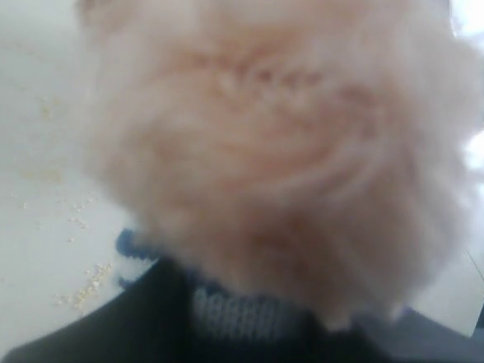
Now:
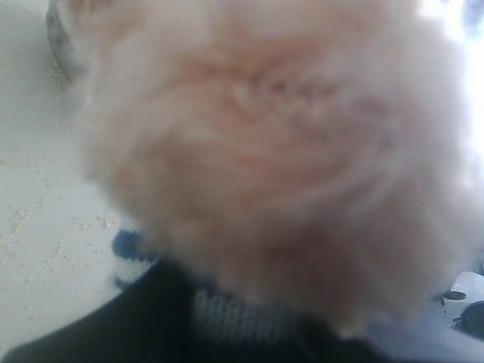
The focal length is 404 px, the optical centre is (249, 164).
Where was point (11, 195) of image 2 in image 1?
[115, 226]
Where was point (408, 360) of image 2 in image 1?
on the gripper
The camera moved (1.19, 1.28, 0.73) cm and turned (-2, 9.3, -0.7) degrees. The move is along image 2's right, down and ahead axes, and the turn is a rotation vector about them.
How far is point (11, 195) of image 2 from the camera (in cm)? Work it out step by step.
Match in image 1: (115, 226)
Lens distortion: small
Without the rotation = (115, 226) rotated by (2, -9.3, 0.7) degrees = (37, 213)
Parallax in x = 37 - 11 = 26 px
Pixels from centre = 37 - 249 = -212 px
Depth = (focal length * move right - pixels from centre * move ahead) / parallax = (404 * 1.19 - (-212) * 0.73) / 26 = (480.76 - (-154.76)) / 26 = 635.52 / 26 = 24.4 cm
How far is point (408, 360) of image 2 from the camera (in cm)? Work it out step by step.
Match in image 1: it moves with the camera, so can't triangulate
Depth by eye ≈ 5.9 cm
